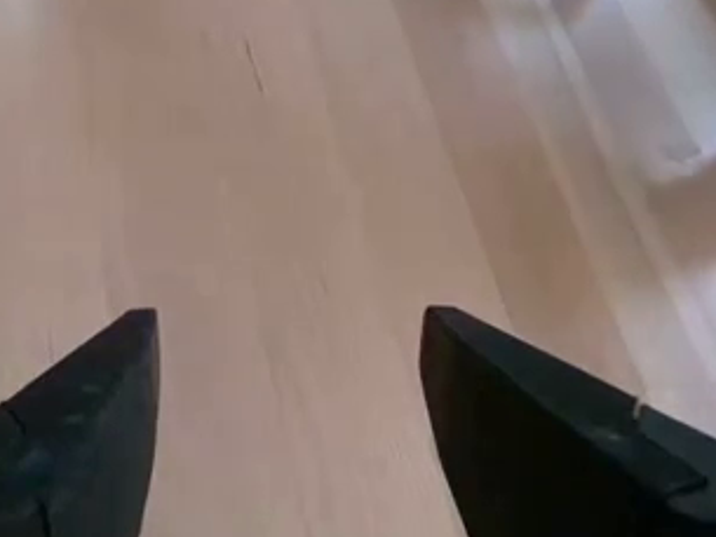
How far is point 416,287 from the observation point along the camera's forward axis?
0.882 feet

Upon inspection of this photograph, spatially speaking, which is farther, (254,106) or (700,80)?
(700,80)

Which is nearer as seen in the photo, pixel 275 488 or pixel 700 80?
pixel 275 488

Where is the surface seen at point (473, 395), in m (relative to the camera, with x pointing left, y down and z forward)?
(-0.013, 0.015, 0.095)

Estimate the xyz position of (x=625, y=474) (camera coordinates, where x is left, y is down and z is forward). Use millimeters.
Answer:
(-22, 17, 70)

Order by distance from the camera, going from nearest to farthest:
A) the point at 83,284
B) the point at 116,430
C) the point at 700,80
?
the point at 116,430, the point at 83,284, the point at 700,80

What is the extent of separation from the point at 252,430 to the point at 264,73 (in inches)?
5.27

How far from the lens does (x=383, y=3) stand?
32.9cm

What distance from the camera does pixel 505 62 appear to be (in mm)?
348

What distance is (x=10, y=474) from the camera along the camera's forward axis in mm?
58

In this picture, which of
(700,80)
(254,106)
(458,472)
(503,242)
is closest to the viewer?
(458,472)

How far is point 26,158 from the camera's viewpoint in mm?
219

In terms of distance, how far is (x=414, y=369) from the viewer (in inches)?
9.98

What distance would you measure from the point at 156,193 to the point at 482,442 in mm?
168

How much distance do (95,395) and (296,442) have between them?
6.05 inches

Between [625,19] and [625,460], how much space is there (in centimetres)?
38.2

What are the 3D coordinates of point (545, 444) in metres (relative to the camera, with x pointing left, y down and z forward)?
(-0.018, 0.017, 0.081)

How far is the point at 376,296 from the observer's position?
259 millimetres

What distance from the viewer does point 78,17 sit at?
25.0cm

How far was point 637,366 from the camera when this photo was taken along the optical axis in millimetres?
301

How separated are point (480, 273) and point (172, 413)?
127 millimetres

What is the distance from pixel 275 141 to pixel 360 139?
0.116 feet

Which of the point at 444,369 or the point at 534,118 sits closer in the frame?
the point at 444,369
